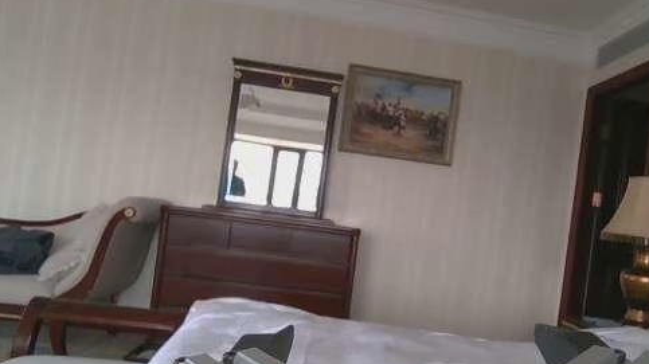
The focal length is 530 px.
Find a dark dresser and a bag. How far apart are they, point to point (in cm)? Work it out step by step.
Dark dresser: at (253, 265), depth ≈ 310.8 cm
Bag: at (7, 249), depth ≈ 286.6 cm
Gap across the image ≈ 129.1 cm
Depth gap = 310.8 - 286.6 = 24.2 cm
Total distance = √(gap across the image² + depth gap²) = √(129.1² + 24.2²) = 131.3 cm
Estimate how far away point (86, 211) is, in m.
3.376
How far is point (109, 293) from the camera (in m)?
3.024
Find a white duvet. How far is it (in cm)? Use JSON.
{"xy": [398, 348], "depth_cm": 137.9}
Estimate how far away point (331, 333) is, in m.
1.449
